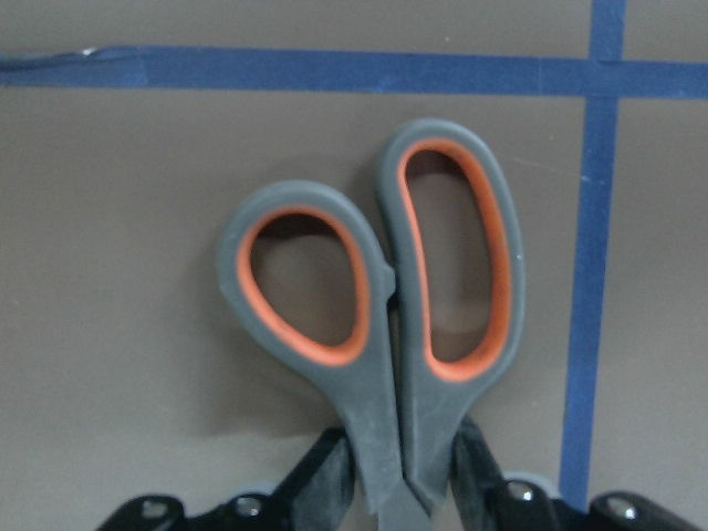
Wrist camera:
> If you measured straight from the point at column 374, row 170 to the point at column 423, row 126 with a ruler, what would you get? Answer in a sentence.
The distance of the point at column 374, row 170 from the point at column 423, row 126 is about 0.017 m.
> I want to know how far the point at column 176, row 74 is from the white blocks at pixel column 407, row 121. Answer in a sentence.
No white blocks in view, so I can't say.
> The scissors at pixel column 376, row 300 — depth? Answer in a sentence.
The scissors at pixel column 376, row 300 appear at a camera distance of 0.133 m.
> depth of the point at column 399, row 17
Answer in a sentence.
Relative to the camera, the point at column 399, row 17 sits at a depth of 0.133 m.
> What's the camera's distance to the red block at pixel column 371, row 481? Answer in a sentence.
I can't answer that: there isn't a red block in the photo.
